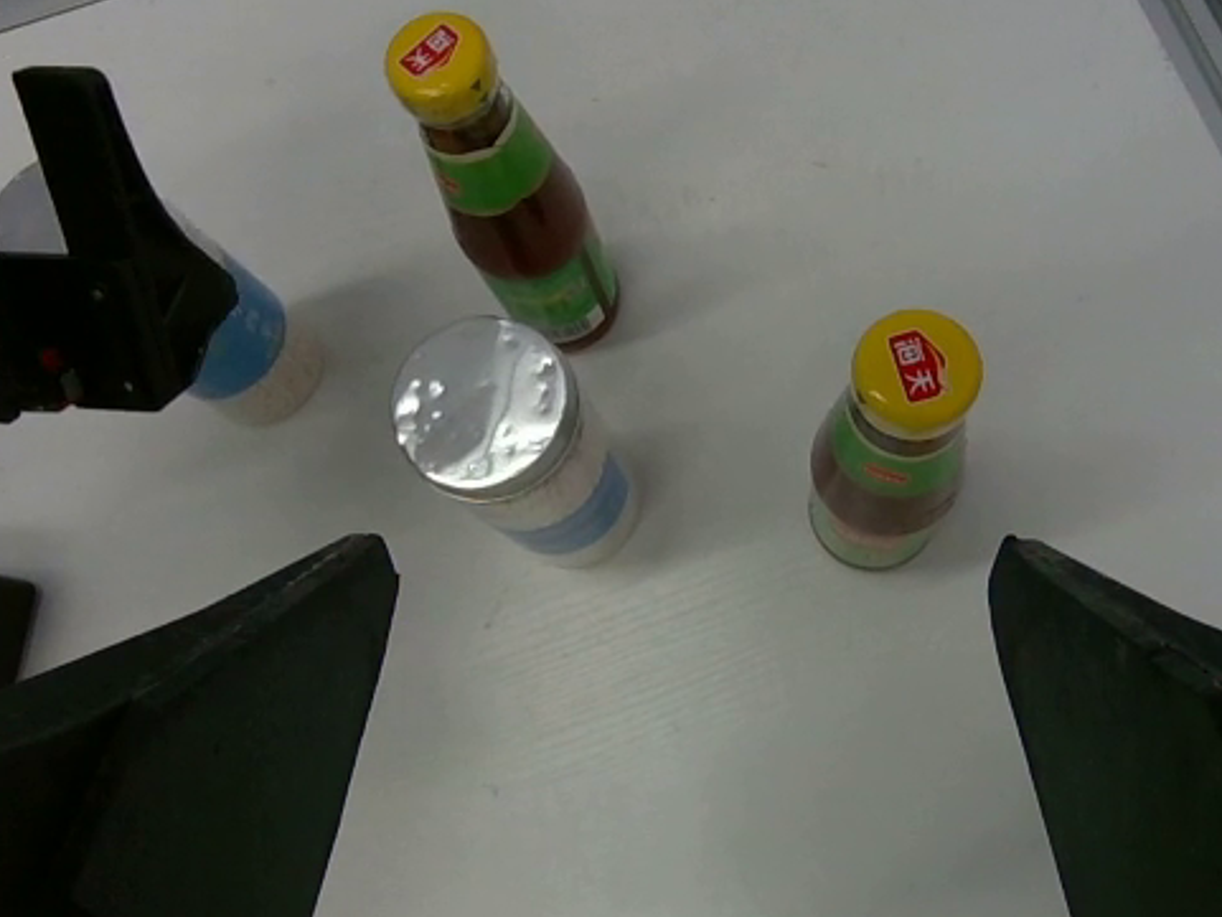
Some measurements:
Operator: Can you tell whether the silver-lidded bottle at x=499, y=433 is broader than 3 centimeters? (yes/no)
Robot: yes
